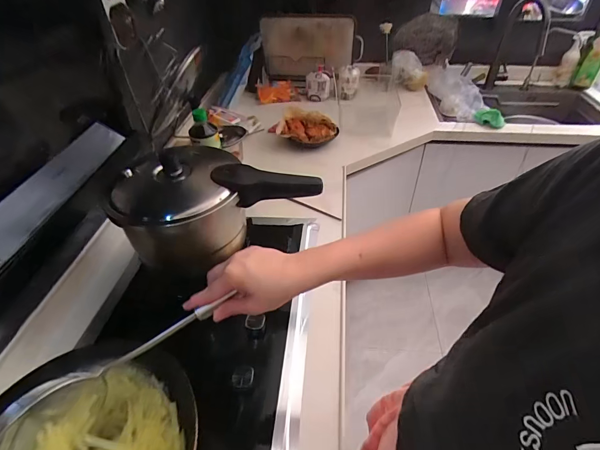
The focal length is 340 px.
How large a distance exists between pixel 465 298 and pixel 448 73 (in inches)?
40.77

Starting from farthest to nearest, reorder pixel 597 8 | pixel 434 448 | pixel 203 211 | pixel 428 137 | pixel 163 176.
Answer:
1. pixel 597 8
2. pixel 428 137
3. pixel 163 176
4. pixel 203 211
5. pixel 434 448

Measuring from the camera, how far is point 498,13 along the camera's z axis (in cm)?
162.2

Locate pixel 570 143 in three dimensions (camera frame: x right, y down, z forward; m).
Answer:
(1.048, -0.314, 1.297)

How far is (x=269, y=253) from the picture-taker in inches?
17.17

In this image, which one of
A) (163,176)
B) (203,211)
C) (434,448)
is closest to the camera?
(434,448)

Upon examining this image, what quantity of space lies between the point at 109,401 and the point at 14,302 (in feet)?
1.24

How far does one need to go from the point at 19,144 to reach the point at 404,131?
45.64 inches

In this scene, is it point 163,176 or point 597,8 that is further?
point 597,8

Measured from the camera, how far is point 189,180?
2.111 feet

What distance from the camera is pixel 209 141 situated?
89.1 cm

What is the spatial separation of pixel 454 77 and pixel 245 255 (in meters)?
1.53

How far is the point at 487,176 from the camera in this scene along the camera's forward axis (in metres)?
1.45

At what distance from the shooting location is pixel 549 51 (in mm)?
1447

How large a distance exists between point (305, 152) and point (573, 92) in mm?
1355

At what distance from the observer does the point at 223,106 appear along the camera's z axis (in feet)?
4.69

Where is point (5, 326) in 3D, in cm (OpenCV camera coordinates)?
(-58.2, 20.1, 68.9)

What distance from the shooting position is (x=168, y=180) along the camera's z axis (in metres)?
0.66

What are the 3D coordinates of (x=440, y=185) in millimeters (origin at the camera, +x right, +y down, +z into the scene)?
(621, -174, 1490)

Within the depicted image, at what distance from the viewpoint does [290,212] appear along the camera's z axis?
0.95m

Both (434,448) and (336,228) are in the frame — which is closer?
(434,448)

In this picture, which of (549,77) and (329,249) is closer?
(329,249)

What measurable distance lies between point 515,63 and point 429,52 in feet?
1.49
